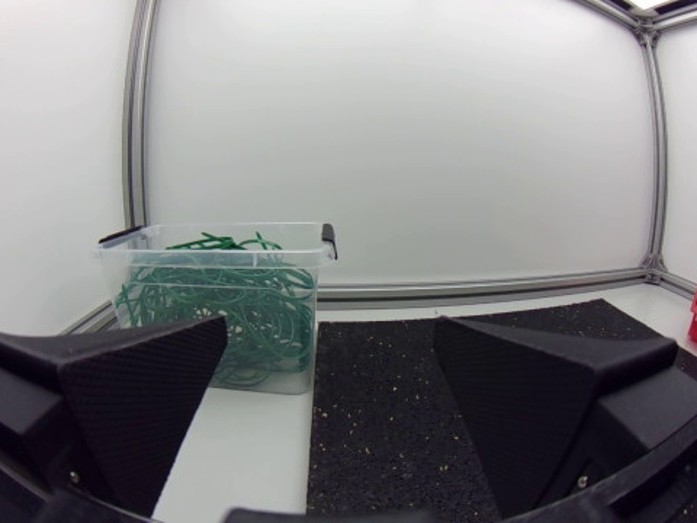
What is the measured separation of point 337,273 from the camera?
648 millimetres

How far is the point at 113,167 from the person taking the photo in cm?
49.0

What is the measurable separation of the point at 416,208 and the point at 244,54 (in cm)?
45.2

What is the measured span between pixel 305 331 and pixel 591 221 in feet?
2.450

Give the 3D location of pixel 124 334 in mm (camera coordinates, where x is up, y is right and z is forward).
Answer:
(-17, -49, 59)

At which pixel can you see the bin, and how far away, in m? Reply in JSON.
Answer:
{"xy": [227, 297], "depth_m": 0.310}

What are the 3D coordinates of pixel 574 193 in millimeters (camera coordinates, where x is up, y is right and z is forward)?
(147, 537, 635)

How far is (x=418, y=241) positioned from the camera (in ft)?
2.102

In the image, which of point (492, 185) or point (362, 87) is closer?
point (362, 87)

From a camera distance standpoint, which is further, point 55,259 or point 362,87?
point 362,87

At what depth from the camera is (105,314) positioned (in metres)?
0.452

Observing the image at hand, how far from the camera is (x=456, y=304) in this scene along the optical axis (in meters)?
0.628

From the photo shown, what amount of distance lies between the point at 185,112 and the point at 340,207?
0.364m

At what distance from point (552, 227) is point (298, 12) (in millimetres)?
713

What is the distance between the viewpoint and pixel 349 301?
620 mm

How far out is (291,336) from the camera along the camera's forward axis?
0.333 meters

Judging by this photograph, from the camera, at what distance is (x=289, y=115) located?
1.835ft

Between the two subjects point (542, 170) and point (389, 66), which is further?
point (542, 170)
